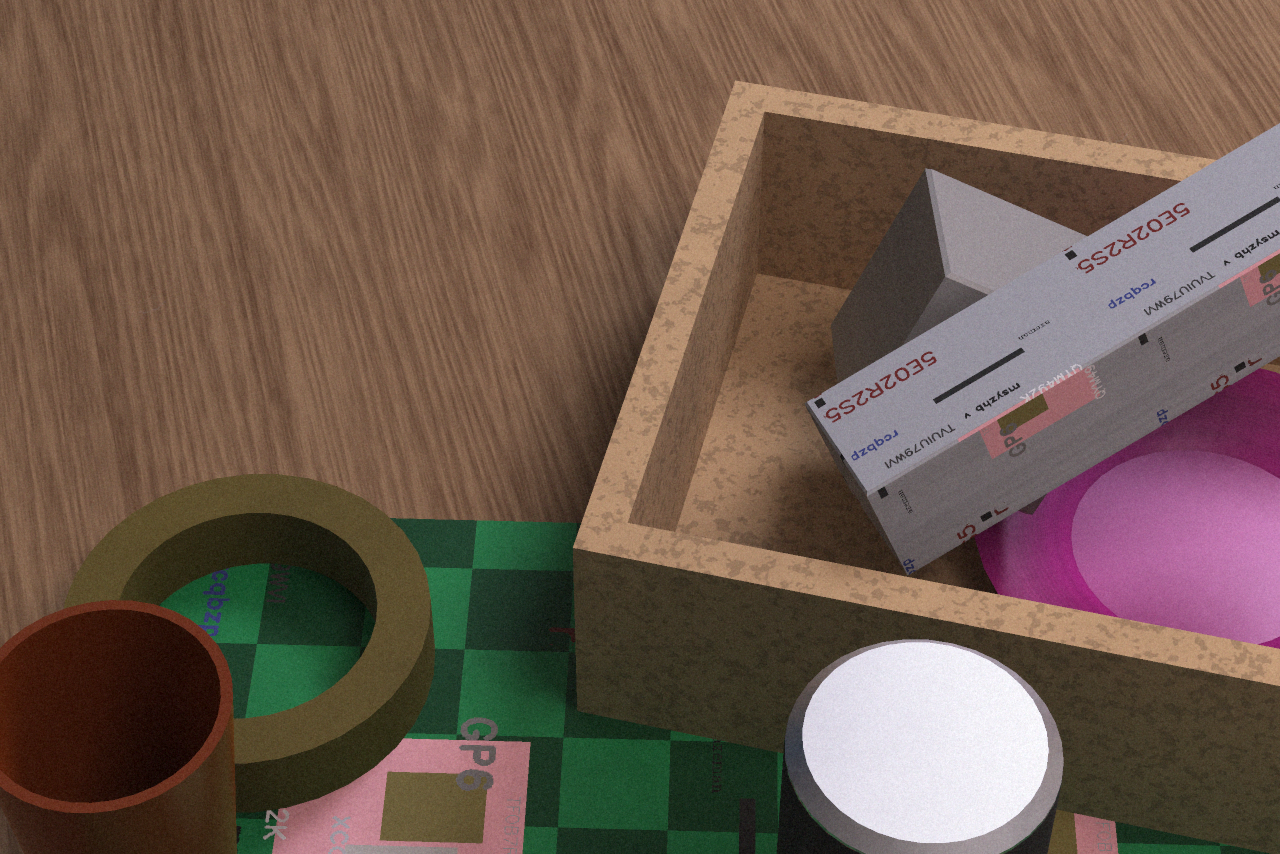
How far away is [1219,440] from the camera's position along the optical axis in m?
0.86

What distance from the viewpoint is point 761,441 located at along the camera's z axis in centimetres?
86.8

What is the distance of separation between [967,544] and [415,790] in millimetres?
187

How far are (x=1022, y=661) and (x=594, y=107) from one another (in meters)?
0.33

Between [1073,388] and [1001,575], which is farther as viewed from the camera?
[1001,575]

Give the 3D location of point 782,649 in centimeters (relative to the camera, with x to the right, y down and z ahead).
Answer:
(3.9, 6.1, 75.5)

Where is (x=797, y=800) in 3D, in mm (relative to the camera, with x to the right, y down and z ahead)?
(37, 88, 640)

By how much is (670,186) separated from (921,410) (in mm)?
232

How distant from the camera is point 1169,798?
76.1cm

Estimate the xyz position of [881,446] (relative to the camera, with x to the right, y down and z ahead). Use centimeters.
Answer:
(6.6, 0.5, 74.5)

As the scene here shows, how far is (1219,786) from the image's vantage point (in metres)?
0.75

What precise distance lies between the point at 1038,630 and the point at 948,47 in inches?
13.40

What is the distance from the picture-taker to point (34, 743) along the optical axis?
70.7 centimetres

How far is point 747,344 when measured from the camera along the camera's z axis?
35.29 inches

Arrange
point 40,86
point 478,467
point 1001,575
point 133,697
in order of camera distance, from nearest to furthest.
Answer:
point 133,697 → point 1001,575 → point 478,467 → point 40,86

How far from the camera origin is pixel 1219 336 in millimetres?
747

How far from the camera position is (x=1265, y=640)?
809mm

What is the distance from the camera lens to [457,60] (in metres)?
1.00

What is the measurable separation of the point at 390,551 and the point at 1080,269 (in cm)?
21.8

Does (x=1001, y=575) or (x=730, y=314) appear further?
(x=730, y=314)

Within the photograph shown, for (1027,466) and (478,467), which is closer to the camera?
(1027,466)

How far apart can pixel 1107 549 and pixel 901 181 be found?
5.34 inches

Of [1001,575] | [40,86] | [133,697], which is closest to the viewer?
[133,697]
